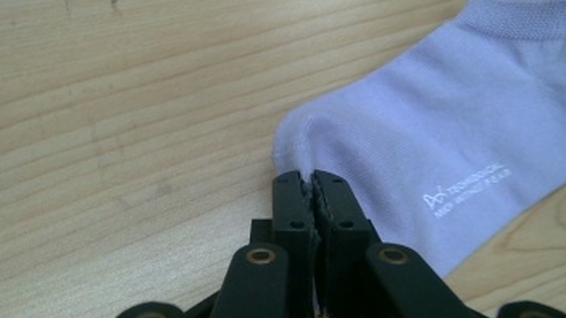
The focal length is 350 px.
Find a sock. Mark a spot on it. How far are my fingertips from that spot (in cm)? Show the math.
Where the fingertips would meet: at (300, 204), depth ≈ 11.4 cm
Sock: at (444, 139), depth ≈ 14.3 cm
Forward = object depth − fingertip depth = 14.3 − 11.4 = 2.9 cm
Right of the fingertips ≈ 6.1 cm
Down from the fingertips ≈ -2.4 cm
Straight-line distance = √(forward² + right² + down²) = √(2.9² + 6.1² + (-2.4)²) = 7.2 cm
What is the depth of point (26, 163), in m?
0.13
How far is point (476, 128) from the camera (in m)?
0.15
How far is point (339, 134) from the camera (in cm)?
12.0
